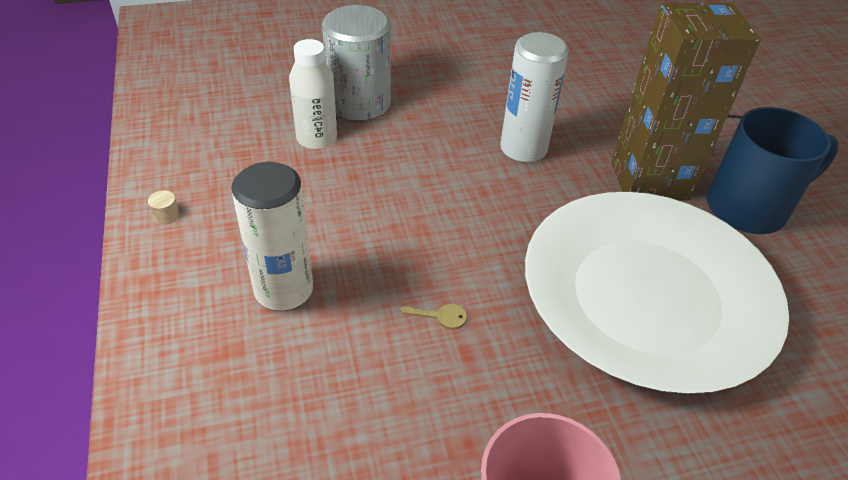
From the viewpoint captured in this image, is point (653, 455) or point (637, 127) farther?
point (637, 127)

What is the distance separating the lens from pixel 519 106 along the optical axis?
2.365 feet

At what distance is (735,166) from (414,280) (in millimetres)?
333

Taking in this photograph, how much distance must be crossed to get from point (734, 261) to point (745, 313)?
59 mm

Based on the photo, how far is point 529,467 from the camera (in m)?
0.499

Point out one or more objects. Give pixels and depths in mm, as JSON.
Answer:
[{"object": "plate", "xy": [657, 292], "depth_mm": 648}, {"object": "box", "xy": [682, 97], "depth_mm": 641}]

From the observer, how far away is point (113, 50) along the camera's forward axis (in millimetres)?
2054

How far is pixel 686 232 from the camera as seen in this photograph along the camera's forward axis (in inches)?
27.22

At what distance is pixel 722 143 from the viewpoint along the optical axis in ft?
2.663

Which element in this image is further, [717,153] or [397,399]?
[717,153]

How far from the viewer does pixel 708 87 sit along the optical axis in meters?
0.635

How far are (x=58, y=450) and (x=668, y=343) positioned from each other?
1067 mm

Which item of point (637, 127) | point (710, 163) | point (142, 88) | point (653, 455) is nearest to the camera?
point (653, 455)

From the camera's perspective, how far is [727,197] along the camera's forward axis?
0.705 metres

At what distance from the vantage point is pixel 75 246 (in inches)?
60.08

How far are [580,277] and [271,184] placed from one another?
0.300 meters

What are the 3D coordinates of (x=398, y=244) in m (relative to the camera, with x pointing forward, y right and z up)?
(0.682, -0.025, -0.004)

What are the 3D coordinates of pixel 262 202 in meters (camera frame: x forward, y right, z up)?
(0.524, -0.121, 0.028)
